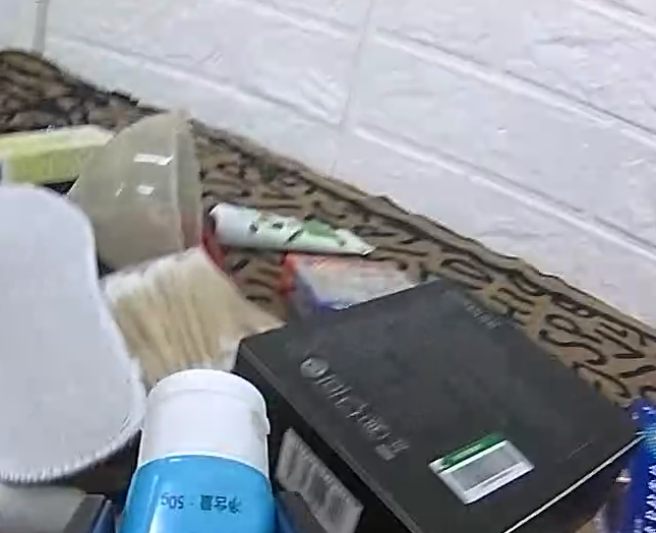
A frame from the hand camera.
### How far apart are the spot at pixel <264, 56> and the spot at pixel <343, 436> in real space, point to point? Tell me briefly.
Straight line: 17.6 in.

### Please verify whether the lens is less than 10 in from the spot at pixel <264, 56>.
no

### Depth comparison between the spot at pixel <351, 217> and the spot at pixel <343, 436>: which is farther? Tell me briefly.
The spot at pixel <351, 217>.

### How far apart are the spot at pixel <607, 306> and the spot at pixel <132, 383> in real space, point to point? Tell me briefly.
Roughly 14.7 in in a straight line.

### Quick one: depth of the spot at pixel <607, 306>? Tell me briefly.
Approximately 19.6 in.

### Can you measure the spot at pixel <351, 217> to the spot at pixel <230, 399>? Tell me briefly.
14.7 in or so.

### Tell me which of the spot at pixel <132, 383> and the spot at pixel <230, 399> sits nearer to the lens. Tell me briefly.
Pretty sure it's the spot at pixel <230, 399>.

